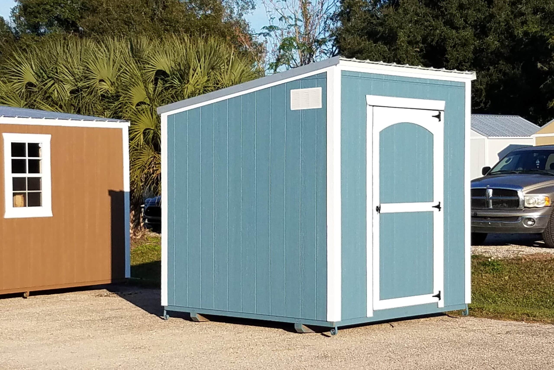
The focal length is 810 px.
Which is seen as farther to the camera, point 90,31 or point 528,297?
point 90,31

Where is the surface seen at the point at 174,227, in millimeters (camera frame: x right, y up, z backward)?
(-1150, -469, -9039)

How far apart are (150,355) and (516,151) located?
1056 cm

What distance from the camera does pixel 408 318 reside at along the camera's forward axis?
871cm

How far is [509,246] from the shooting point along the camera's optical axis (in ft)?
46.1

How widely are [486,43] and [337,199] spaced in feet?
105

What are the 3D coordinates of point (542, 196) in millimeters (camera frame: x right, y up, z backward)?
(4423, -191, -13461)

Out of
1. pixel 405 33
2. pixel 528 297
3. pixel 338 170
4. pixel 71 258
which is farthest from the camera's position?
pixel 405 33

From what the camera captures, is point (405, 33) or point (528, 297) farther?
point (405, 33)

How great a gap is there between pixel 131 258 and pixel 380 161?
8668 mm

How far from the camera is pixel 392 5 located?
4206 centimetres

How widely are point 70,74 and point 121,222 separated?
576 centimetres

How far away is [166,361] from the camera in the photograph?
22.3 ft

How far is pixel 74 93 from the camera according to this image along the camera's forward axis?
17.0 metres

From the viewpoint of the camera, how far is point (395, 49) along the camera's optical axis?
125 ft

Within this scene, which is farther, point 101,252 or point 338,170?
point 101,252

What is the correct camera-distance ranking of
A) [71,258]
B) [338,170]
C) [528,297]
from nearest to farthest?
[338,170] < [528,297] < [71,258]

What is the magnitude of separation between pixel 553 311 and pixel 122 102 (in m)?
10.1

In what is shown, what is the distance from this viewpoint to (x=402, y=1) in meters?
39.9

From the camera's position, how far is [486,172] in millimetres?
15633

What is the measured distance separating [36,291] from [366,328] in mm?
5881

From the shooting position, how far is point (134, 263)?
1504 centimetres

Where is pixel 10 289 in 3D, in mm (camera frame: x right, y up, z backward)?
(-3665, -1436, -11117)
